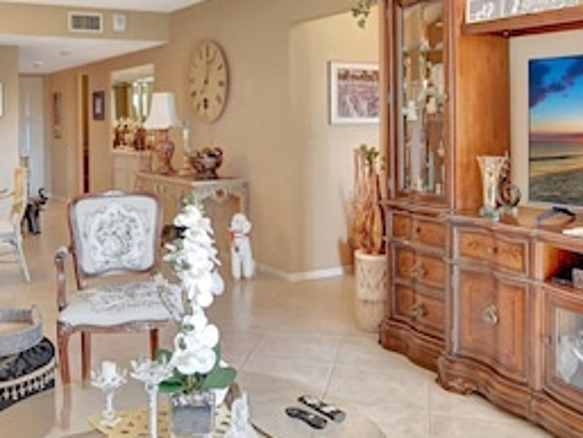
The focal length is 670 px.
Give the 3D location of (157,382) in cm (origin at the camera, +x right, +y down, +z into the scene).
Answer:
(-37, 43, 185)

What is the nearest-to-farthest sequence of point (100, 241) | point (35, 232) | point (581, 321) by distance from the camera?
point (581, 321), point (100, 241), point (35, 232)

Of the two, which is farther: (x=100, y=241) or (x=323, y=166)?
(x=323, y=166)

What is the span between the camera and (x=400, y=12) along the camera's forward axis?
3.75 m

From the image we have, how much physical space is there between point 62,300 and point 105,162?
667 cm

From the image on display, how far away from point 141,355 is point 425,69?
7.30ft

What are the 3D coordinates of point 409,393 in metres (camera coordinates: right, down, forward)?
(0.54, 0.81, 3.45)

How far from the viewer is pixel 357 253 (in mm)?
4376

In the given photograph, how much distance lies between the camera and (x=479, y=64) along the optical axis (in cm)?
345

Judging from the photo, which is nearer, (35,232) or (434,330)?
(434,330)

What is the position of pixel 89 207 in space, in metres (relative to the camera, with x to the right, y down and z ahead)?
(-1.09, -0.07, 3.55)

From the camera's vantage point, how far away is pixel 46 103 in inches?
447

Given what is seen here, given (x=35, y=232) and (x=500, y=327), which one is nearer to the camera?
(x=500, y=327)

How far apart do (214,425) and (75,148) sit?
9.32 metres

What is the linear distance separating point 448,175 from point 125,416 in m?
2.13

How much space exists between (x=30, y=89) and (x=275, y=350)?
9094 millimetres

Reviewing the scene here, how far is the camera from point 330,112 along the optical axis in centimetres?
555

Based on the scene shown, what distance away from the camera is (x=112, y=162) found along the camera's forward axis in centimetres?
919

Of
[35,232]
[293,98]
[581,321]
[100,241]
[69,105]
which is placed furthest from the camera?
[69,105]

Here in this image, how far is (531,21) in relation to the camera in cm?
309

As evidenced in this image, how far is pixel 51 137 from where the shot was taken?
11360mm

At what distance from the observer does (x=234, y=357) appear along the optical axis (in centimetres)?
382

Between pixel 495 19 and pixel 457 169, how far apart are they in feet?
2.46
